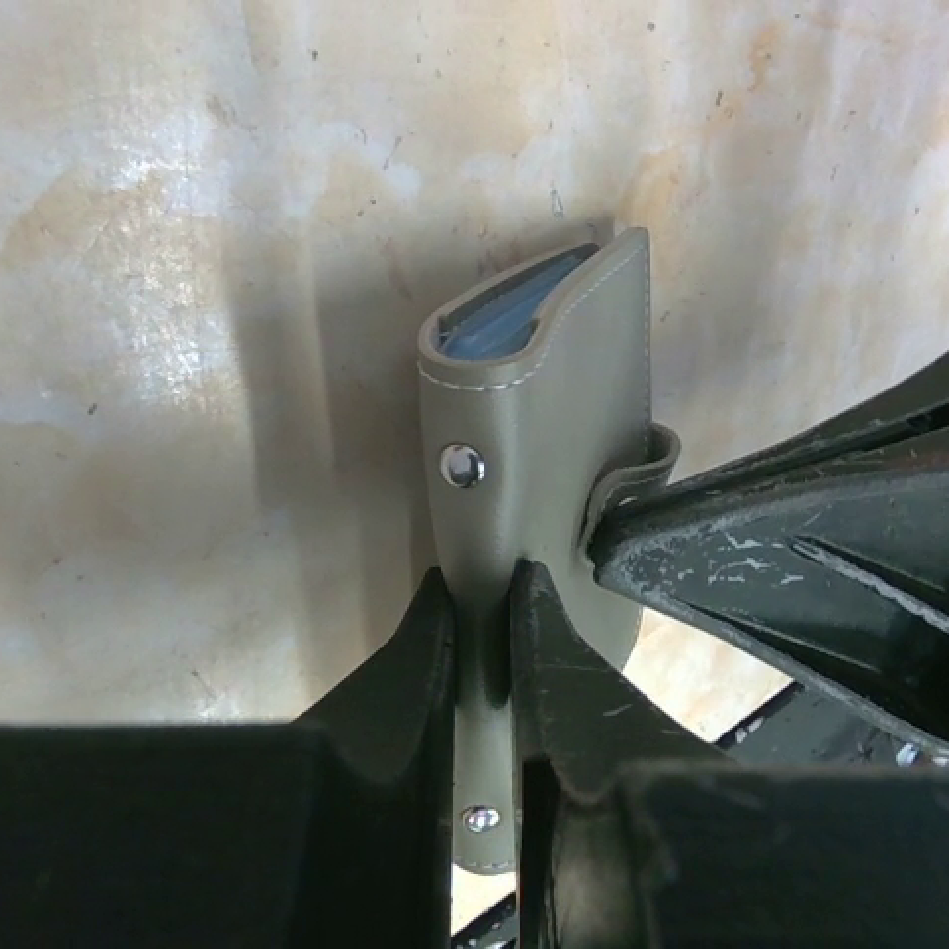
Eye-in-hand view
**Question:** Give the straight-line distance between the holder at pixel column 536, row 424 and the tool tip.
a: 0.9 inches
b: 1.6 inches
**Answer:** b

